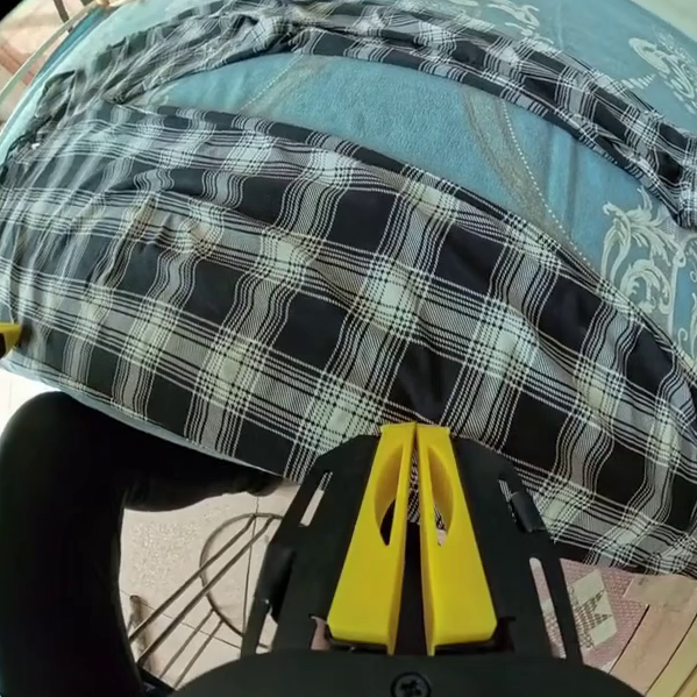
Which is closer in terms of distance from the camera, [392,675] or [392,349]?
[392,675]

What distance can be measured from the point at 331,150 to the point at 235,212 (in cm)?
7.3

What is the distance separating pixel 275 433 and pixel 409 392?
2.89 inches

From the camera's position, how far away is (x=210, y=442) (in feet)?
0.58

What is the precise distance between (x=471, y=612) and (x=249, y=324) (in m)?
0.17

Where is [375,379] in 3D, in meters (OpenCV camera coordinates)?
(0.013, 0.016, 0.164)

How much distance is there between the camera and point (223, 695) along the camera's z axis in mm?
31

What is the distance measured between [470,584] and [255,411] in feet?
0.47

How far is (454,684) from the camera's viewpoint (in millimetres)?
30

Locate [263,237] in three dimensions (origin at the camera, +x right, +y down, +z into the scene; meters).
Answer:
(-0.052, -0.068, 0.198)

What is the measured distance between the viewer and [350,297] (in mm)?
178

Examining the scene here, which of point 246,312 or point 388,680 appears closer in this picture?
point 388,680

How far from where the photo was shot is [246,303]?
18.6 cm

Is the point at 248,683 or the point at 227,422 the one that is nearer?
the point at 248,683

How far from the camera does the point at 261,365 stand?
17.5 cm

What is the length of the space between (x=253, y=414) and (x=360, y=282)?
3.60 inches

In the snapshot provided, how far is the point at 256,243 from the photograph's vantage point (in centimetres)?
19.7

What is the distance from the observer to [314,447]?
163mm

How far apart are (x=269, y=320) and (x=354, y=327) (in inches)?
1.84

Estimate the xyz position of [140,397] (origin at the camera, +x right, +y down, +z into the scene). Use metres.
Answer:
(-0.133, 0.023, 0.188)

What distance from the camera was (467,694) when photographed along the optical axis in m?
0.03
